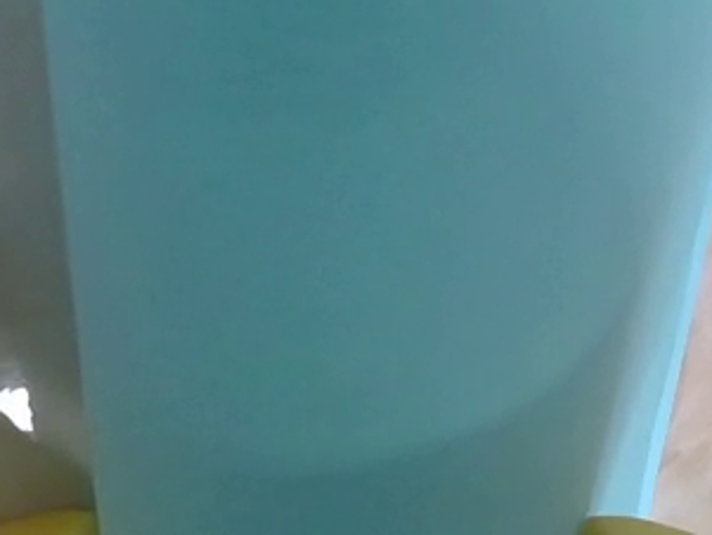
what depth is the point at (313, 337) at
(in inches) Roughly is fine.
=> approx. 3 in
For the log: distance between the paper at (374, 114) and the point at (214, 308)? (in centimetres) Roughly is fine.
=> approx. 2 cm
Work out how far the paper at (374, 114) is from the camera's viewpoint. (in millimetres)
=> approx. 62 mm
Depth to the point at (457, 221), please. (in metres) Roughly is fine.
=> approx. 0.07 m
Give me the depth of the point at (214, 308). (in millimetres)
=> approx. 69 mm
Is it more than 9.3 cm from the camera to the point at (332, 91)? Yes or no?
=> no
